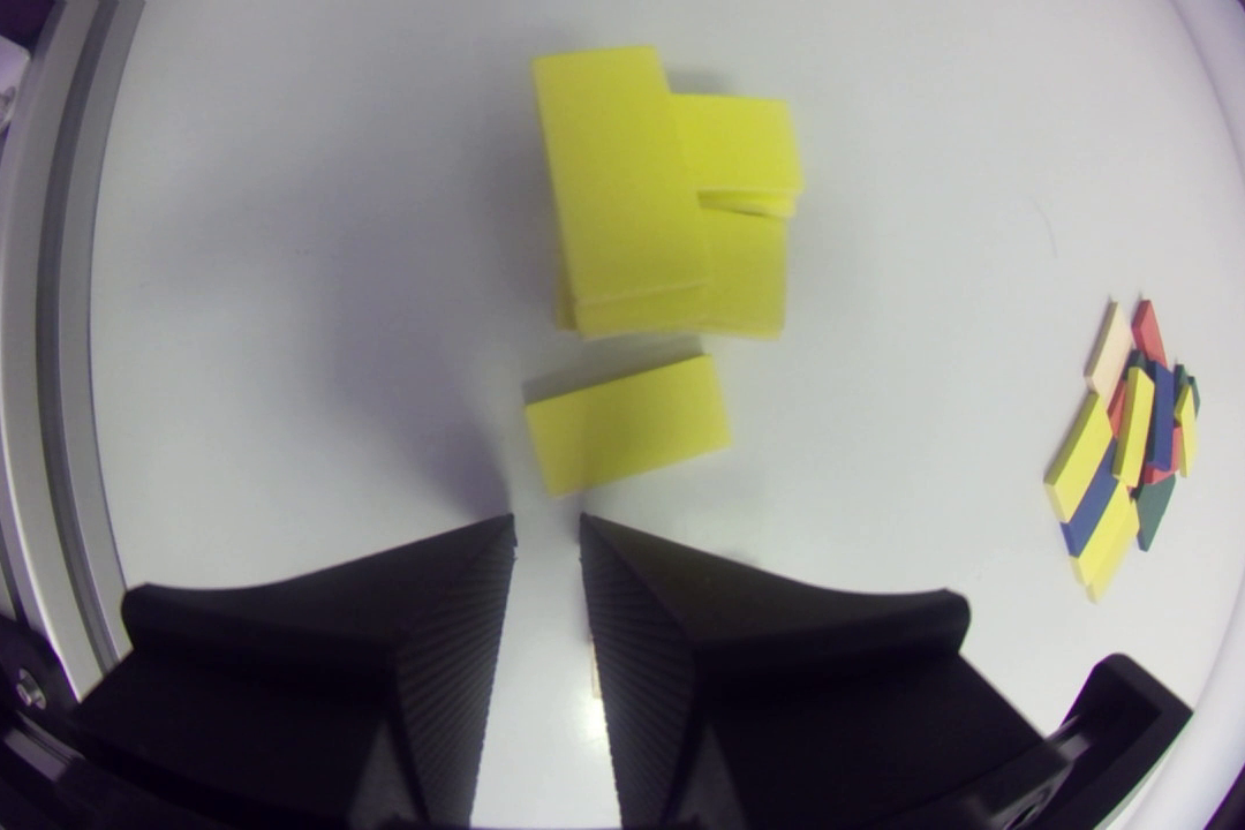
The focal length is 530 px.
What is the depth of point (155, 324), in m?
0.12
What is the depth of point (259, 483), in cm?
11.9
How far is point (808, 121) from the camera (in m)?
0.11
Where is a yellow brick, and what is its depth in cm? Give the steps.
Pixel: (633, 424)
Edges: (536, 452), (721, 400)
Size in the image = √((721 - 536)² + (452 - 400)²) = 192 px
Actual size ≈ 4.1 cm
Distance from the camera = focal length × actual size / size in the image = 530 × 4.1 / 192 = 11.3 cm
